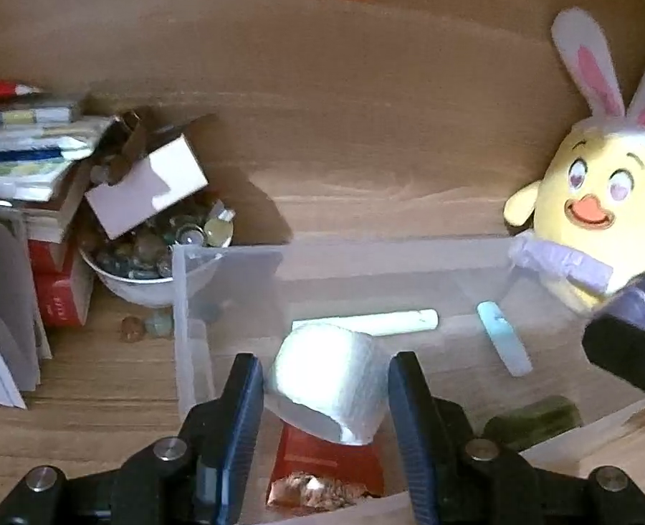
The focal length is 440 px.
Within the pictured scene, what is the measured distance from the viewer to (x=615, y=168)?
29.6 cm

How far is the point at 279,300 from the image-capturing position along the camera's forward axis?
28.1 cm

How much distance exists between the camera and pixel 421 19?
0.954ft

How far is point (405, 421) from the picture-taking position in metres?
0.093

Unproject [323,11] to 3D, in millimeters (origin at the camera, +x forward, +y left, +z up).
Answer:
(274, 0, 176)

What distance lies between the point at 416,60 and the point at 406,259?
0.158 metres

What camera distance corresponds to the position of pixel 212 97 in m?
0.295

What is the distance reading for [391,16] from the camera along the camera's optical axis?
28.5 centimetres

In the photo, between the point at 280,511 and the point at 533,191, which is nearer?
the point at 280,511

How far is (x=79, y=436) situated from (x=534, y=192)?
1.419 ft

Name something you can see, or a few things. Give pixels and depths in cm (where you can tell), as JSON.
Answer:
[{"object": "clear plastic bin", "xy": [192, 337]}, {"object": "red packet", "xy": [328, 459], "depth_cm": 20.3}, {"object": "white stick", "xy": [400, 323], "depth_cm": 30.6}, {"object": "white tape roll", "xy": [332, 384], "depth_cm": 11.4}, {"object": "pale blue tube", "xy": [504, 348], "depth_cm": 30.6}, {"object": "yellow bunny-eared plush", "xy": [608, 222], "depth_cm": 30.2}]

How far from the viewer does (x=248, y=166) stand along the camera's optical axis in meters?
0.336

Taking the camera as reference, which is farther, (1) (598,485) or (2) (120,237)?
(2) (120,237)

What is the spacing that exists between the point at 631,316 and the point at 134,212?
26.2 cm

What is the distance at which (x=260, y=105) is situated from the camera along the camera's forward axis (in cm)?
30.7

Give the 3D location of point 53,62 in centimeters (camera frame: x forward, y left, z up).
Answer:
(24.2, 18.8, 13.9)

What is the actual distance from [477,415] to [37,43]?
39.4cm

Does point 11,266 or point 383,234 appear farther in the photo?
point 383,234
